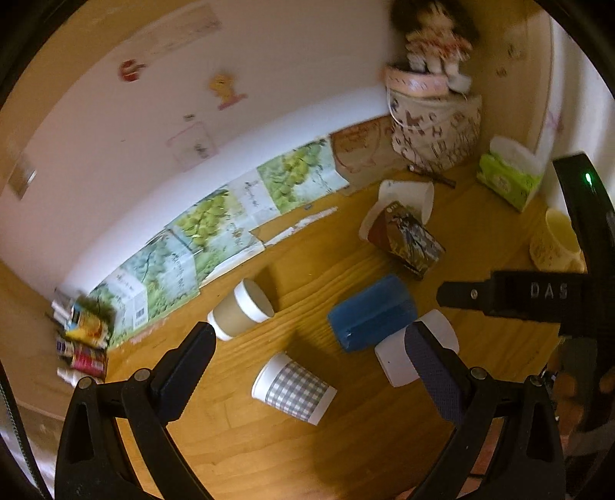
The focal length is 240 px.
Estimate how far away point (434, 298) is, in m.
0.30
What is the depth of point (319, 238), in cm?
41.4
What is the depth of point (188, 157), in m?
0.33
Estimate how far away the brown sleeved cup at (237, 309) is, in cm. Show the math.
Actual span: about 6.1 cm
Endpoints: (228, 293), (249, 330)
Apparent span = sqrt((249 - 228)^2 + (330 - 293)^2) = 43 px
Distance = focal length * actual span / apparent span = 240 * 6.1 / 43 = 34.0 cm
